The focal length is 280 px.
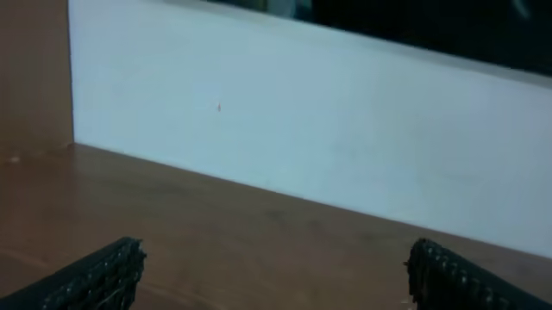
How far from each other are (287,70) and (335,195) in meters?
0.301

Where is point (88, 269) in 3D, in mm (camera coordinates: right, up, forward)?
(-47, -29, 69)

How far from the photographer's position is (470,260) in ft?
1.853

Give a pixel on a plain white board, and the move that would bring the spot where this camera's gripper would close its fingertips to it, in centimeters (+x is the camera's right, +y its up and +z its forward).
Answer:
(346, 129), offset (14.8, 8.9, 50.9)

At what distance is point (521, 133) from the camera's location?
573mm

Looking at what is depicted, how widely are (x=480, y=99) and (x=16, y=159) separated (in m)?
0.937

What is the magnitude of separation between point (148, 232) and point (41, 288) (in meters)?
0.419

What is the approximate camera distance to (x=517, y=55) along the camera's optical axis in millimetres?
527

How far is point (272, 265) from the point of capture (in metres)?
0.433

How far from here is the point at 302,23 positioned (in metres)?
0.547

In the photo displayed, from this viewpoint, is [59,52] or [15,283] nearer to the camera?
[15,283]

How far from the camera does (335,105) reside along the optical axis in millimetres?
591

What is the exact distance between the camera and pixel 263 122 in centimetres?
61.8

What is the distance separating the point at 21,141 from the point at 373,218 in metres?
0.760

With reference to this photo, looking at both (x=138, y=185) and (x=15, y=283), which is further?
(x=138, y=185)

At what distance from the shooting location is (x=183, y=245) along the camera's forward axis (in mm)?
432

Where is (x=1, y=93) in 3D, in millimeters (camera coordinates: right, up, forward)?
(-505, 113, 506)
